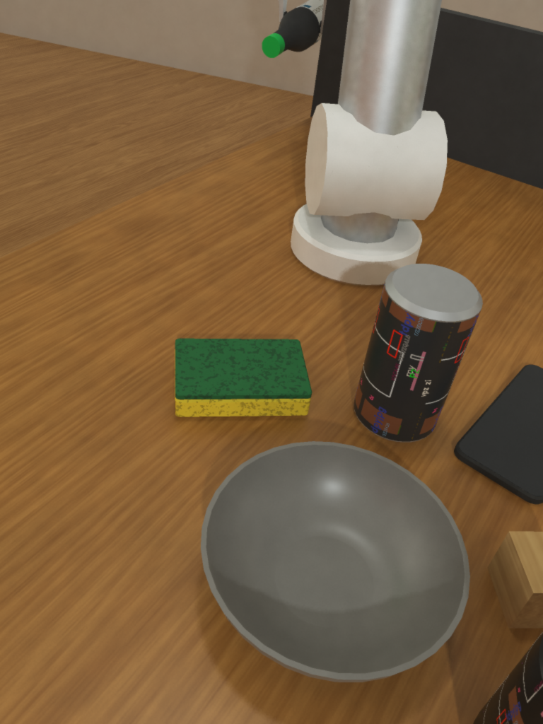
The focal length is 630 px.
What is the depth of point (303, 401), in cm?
47.8
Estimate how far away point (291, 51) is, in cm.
336.2
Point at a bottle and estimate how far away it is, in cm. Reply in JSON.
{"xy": [295, 30], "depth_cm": 96.0}
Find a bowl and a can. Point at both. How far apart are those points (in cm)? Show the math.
Bowl: at (334, 561), depth ≈ 39.1 cm
Can: at (415, 350), depth ≈ 41.9 cm
Difference across the image ≈ 14.3 cm
Depth difference = 41.9 - 39.1 = 2.8 cm
Distance = √(difference across the image² + depth difference²) = √(14.3² + 2.8²) = 14.6 cm
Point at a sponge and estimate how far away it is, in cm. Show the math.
Position in the image: (240, 377)
Edge pixels: (175, 377), (308, 377)
Size in the image = 308 - 175 = 133 px
Actual size ≈ 10.1 cm
Distance from the camera = focal length · actual size / size in the image = 630 · 10.1 / 133 = 47.8 cm
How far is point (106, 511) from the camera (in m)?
0.406
